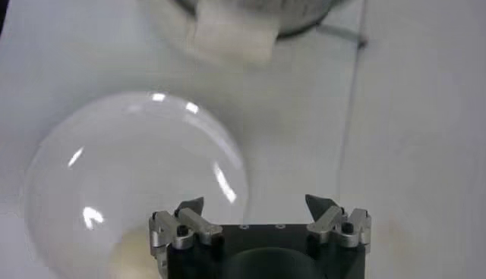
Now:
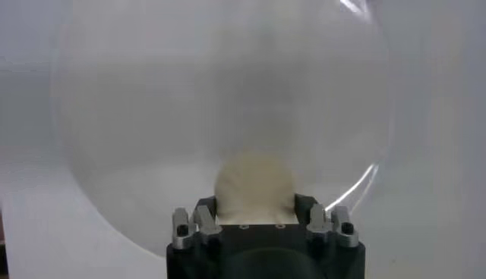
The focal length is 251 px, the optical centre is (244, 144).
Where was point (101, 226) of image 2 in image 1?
[31, 259]
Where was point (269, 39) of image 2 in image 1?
[181, 158]
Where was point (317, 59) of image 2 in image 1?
[207, 175]
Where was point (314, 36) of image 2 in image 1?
[208, 162]
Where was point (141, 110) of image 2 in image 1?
[86, 186]
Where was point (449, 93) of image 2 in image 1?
[282, 207]
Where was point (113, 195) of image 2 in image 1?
[49, 238]
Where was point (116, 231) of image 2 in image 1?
[42, 264]
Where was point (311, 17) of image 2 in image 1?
[209, 151]
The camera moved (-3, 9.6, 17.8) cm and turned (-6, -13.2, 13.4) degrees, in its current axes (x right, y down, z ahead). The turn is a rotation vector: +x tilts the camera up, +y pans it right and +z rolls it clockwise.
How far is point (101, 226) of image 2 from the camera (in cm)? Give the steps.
Match in image 1: (31, 259)
Lens distortion: small
Corrected for the turn = (31, 259) rotated by (6, 13.2, -13.4) degrees = (144, 248)
Disparity in x = 144 - 101 = 43 px
Pixels from centre = 144 - 244 = -100 px
Depth = (focal length · move right - pixels from centre · move ahead) / disparity = (251 · (-3) - (-100) · 17.8) / 43 = (-753 - (-1780)) / 43 = 1027 / 43 = 23.9 cm
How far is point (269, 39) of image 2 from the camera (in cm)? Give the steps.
Match in image 1: (181, 158)
Lens distortion: small
Corrected for the turn = (181, 158) rotated by (6, 13.2, -13.4) degrees = (241, 139)
Disparity in y = 139 - 39 = 100 px
Pixels from centre = 139 - 144 = -5 px
Depth = (focal length · move down - pixels from centre · move ahead) / disparity = (251 · 9.6 - (-5) · 17.8) / 100 = (2409.6 - (-89)) / 100 = 2498.6 / 100 = 25.0 cm
